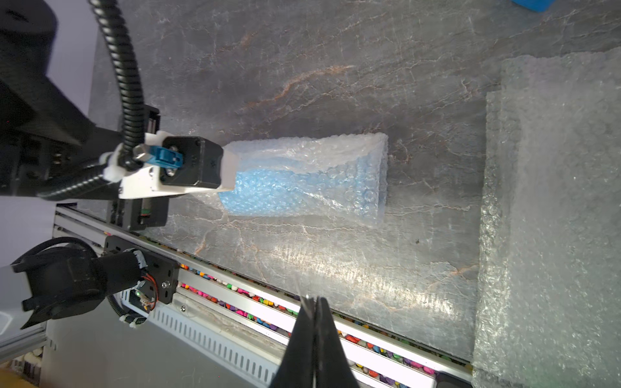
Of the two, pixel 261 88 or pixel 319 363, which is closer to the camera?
pixel 319 363

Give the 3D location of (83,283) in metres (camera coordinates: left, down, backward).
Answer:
(0.315, 0.122, -0.300)

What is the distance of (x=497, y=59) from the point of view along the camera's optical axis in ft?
0.77

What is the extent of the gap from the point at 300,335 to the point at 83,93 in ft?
2.38

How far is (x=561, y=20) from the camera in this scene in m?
0.22

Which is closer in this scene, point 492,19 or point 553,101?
point 553,101

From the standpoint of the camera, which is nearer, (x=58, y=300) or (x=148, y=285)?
(x=58, y=300)

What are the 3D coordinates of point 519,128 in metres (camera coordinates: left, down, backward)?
(-0.214, -0.057, -0.224)

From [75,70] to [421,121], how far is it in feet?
2.40

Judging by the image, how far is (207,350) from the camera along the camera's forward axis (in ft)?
1.15

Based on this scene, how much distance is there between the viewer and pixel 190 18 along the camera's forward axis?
392 millimetres

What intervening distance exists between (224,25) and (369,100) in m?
0.28

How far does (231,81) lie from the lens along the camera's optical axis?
1.163 feet

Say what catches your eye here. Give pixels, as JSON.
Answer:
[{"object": "thin clear strip", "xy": [301, 290]}]

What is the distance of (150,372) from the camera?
39.1cm

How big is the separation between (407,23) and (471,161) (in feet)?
0.57

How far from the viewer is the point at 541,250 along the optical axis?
0.682 ft

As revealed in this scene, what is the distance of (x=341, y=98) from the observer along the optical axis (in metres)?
0.29
